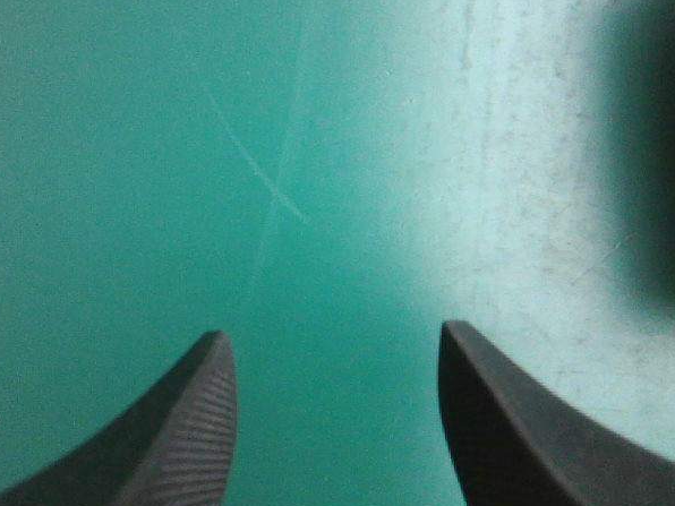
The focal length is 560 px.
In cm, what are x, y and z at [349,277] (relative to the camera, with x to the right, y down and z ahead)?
(0.5, 1.0, 22.9)

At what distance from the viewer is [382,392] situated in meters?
0.225

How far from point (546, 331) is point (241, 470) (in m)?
0.131

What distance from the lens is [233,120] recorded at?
23.9 centimetres

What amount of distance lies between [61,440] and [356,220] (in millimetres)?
153

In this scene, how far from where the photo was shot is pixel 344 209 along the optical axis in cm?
23.0

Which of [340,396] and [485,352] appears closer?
[485,352]

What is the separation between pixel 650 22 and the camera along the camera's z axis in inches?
8.67

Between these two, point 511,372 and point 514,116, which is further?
point 514,116

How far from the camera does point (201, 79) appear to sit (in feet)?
0.792

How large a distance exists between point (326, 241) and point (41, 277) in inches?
4.96

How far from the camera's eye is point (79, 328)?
0.241m

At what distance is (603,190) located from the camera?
219 mm

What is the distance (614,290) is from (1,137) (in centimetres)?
26.7

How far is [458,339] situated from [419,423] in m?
0.125

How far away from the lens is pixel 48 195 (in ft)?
0.809

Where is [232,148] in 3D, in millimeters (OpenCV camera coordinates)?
(-45, -45, 238)

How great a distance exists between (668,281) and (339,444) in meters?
0.139

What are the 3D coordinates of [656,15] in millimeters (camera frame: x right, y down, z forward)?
(125, -94, 220)

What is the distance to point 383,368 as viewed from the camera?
0.225m

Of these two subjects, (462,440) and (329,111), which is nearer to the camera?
(462,440)
